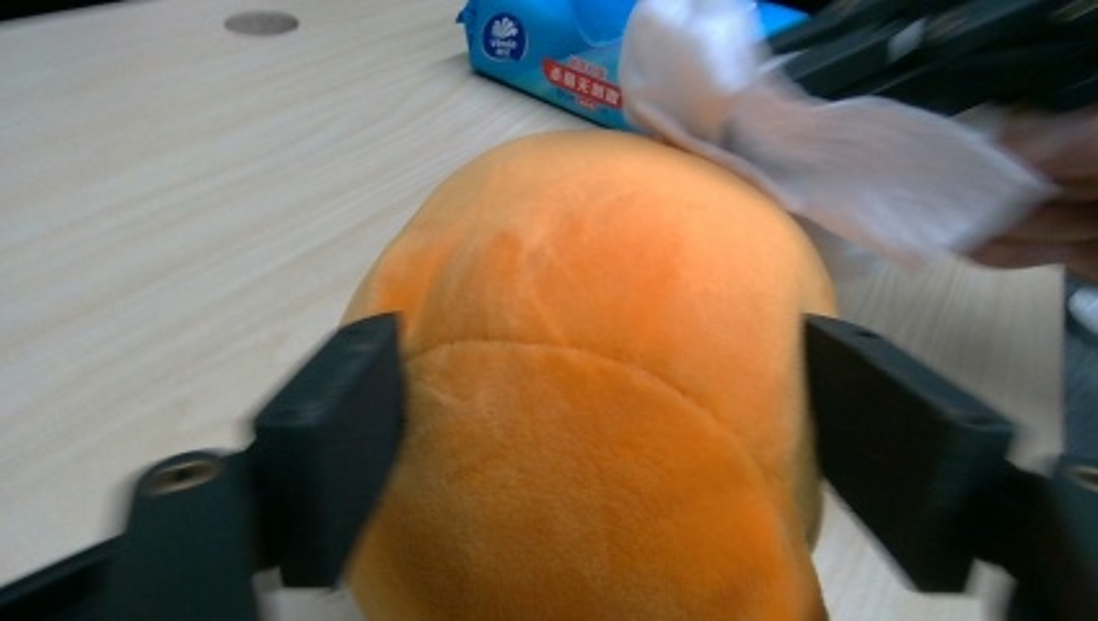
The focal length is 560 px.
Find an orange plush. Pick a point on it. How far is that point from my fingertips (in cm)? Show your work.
Where the fingertips would meet: pixel (596, 348), depth ≈ 11.4 cm
Orange plush: pixel (599, 278), depth ≈ 8.4 cm
Forward = object depth − fingertip depth = 8.4 − 11.4 = -3.0 cm
Right of the fingertips ≈ -0.2 cm
Down from the fingertips ≈ -1.2 cm
Straight-line distance = √(forward² + right² + down²) = √((-3.0)² + (-0.2)² + (-1.2)²) = 3.2 cm
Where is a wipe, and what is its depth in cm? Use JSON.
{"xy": [905, 187], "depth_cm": 10.5}
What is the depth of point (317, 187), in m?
0.273
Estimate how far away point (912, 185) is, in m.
0.104
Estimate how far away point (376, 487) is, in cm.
7.7
